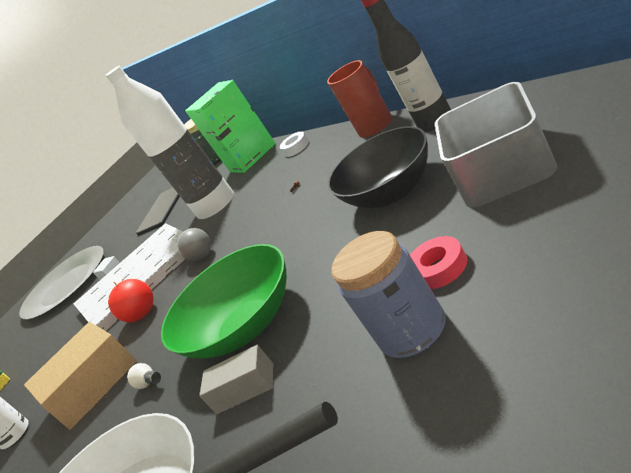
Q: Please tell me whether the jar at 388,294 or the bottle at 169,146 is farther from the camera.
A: bottle
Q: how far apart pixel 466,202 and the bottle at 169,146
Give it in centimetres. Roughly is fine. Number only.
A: 59
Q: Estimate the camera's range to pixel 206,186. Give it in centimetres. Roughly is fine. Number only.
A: 121
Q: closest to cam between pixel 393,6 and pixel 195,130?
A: pixel 393,6
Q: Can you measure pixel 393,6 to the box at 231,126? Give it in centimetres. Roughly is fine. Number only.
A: 40
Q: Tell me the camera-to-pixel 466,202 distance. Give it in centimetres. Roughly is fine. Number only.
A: 80
